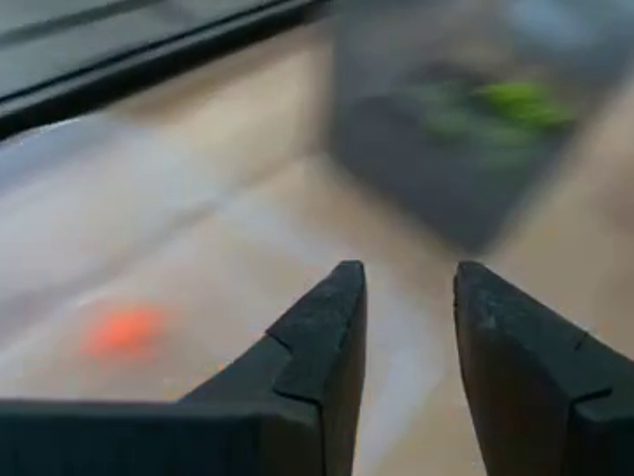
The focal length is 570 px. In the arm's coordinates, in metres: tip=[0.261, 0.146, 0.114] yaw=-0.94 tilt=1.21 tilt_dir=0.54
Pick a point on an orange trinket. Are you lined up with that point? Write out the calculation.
Orange trinket: pixel (123, 332)
Spot straight below the gripper: below the picture
Offset right in the picture ≈ -0.081 m
Offset up in the picture ≈ 0.064 m
Picture right, in the arm's axes = (cos(yaw), sin(yaw)) = (cos(-0.94), sin(-0.94)) = (0.590, -0.808)
Picture up, in the arm's axes = (-sin(yaw), cos(yaw)) = (0.808, 0.590)
Move = offset right × picture right + offset up × picture up = -0.081 × (0.590, -0.808) + 0.064 × (0.808, 0.590) = (0.004, 0.103) m
Goal = tip + move = (0.261, 0.146) + (0.004, 0.103) = (0.265, 0.249) m
Distance to move = √(0.004² + 0.103²) = 0.103 m
Lined up (within 0.02 m)? 0.103 ≥ 0.02, so no
